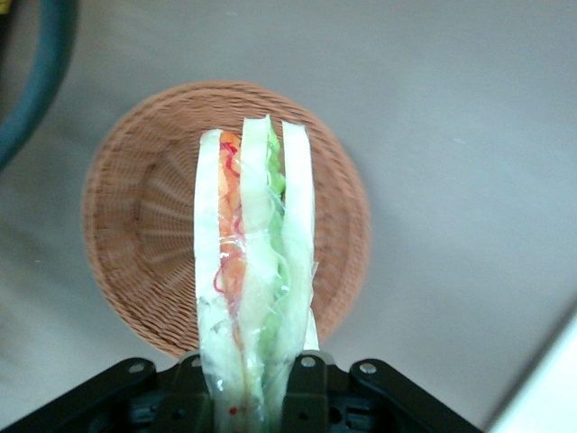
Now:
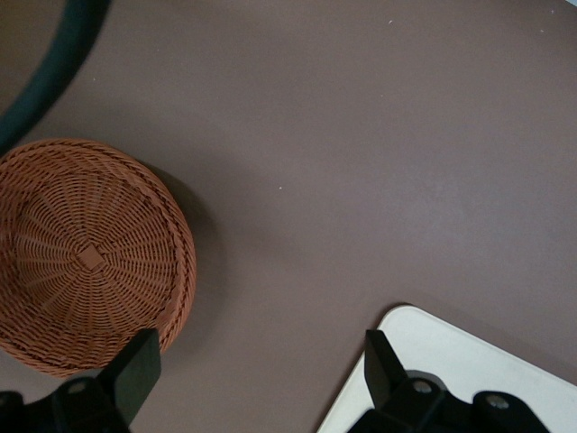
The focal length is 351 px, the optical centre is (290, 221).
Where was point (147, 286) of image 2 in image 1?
hidden
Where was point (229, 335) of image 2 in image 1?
[384, 320]
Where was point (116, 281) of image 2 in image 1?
hidden
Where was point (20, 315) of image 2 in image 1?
[149, 294]
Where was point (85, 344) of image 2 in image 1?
hidden
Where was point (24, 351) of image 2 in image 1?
[159, 334]
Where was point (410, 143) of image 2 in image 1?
out of view
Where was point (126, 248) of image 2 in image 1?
hidden
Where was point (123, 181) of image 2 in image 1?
hidden
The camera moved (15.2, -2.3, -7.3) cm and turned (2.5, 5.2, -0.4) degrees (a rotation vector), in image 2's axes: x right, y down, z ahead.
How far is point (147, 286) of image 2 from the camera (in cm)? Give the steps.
In image 1: hidden, so can't triangulate
Estimated depth ~ 44.6 cm
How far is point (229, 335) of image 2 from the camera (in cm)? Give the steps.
In image 1: (384, 320)
Lens distortion: small
Corrected for the turn = (384, 320) rotated by (-2.5, -5.2, 0.4) degrees = (351, 335)
Shift in x = 351 - 229 = 122 px
Pixels from centre = 351 - 290 = 61 px
Depth = (focal length * move right - pixels from centre * move ahead) / shift = (351 * 15.2 - 61 * (-7.3)) / 122 = (5335.2 - (-445.3)) / 122 = 5780.5 / 122 = 47.4 cm
